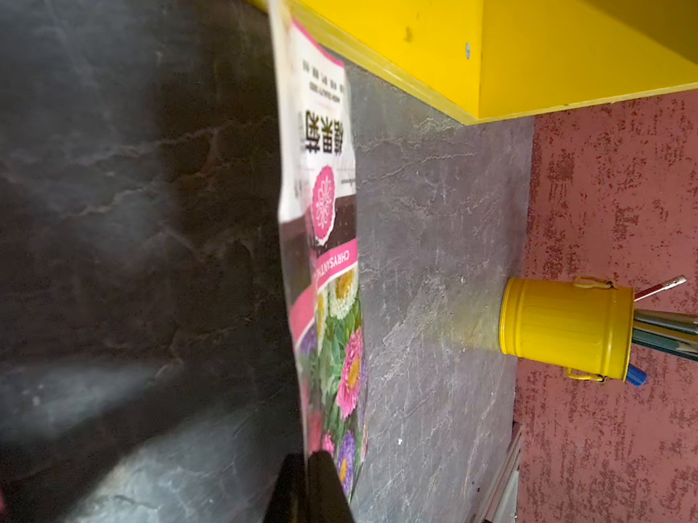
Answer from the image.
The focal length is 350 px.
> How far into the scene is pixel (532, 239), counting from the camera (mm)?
592 millimetres
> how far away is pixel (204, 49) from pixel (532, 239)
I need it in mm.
591 millimetres
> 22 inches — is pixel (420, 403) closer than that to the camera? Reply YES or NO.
YES
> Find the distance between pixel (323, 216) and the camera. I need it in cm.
13.0 centimetres
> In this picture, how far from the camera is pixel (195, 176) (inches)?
3.9 inches
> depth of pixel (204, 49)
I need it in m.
0.098 metres
